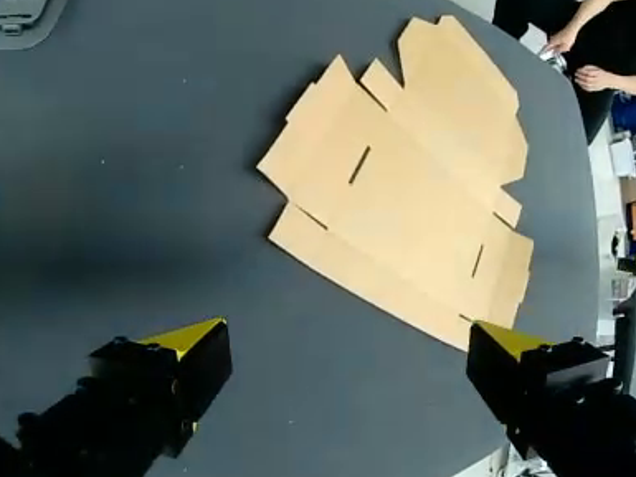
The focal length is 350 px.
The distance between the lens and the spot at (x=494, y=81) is 0.430 metres.
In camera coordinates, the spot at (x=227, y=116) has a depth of 0.262 metres.
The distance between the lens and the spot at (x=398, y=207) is 0.332 metres.
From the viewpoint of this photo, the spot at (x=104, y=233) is 0.219 metres away.
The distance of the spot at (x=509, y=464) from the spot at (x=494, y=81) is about 2.167 metres.
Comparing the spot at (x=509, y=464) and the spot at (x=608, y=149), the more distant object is the spot at (x=608, y=149).
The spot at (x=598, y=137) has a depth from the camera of 2.632 metres.
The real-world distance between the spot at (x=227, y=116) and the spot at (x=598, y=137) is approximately 3.895 metres.
